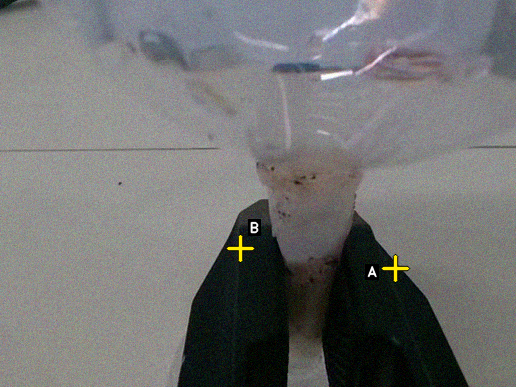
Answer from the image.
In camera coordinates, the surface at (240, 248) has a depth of 6.9 centimeters.
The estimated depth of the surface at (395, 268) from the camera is 6.9 centimeters.
